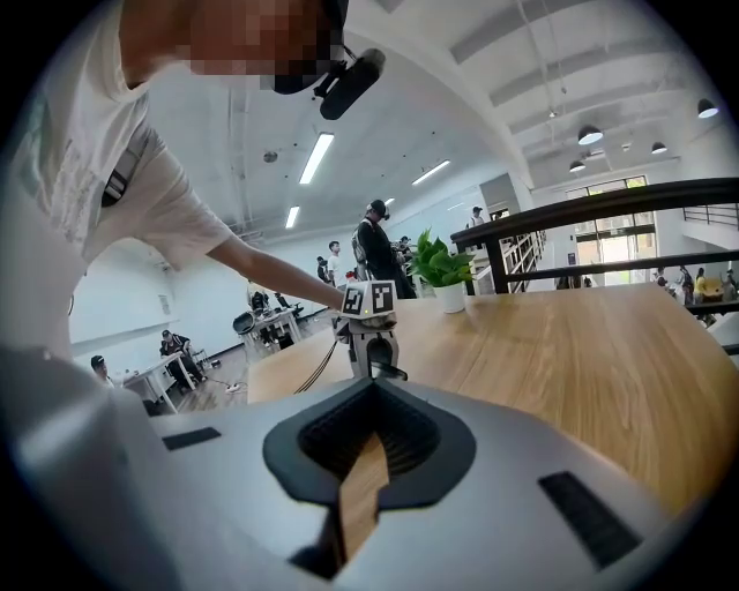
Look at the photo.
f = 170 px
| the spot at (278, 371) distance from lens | 54.4 centimetres |
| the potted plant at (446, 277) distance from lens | 51.1 centimetres |
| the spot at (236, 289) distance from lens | 466.2 centimetres |
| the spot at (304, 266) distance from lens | 583.0 centimetres |
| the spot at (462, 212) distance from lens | 473.4 centimetres |
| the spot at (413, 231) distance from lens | 600.1 centimetres |
